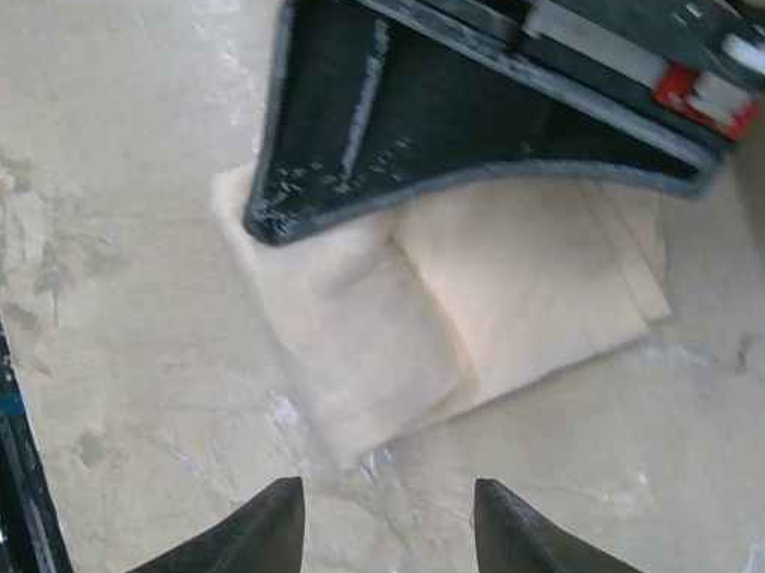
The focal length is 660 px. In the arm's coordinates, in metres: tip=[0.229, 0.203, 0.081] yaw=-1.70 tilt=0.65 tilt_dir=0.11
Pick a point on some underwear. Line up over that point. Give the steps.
Underwear: at (454, 320)
Where the gripper would land: (427, 410)
Offset right in the image ≈ 0.009 m
Offset up in the image ≈ 0.030 m
Image right, in the arm's axes = (cos(yaw), sin(yaw)) = (cos(-1.70), sin(-1.70)) = (-0.129, -0.992)
Image up, in the arm's axes = (-sin(yaw), cos(yaw)) = (0.992, -0.129)
Move = offset right × image right + offset up × image up = 0.009 × (-0.129, -0.992) + 0.030 × (0.992, -0.129) = (0.029, -0.013) m
New position = tip + move = (0.229, 0.203) + (0.029, -0.013) = (0.258, 0.190) m
Distance to move = √(0.029² + (-0.013)²) = 0.032 m
Lined up before the move (within 0.02 m)? 0.032 ≥ 0.02, so no
